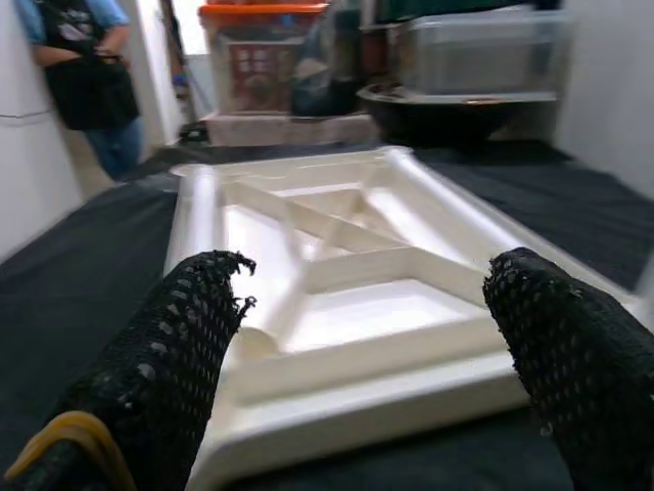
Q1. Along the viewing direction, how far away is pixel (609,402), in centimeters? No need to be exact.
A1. around 6 centimeters

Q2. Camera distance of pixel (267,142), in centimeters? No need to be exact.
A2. around 115 centimeters

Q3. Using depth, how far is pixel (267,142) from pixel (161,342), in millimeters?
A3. around 1132 millimeters

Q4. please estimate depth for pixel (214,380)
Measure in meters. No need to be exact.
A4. around 0.08 meters

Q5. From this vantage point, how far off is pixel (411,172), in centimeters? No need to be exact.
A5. around 54 centimeters

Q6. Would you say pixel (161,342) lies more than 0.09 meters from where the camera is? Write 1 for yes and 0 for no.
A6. 0

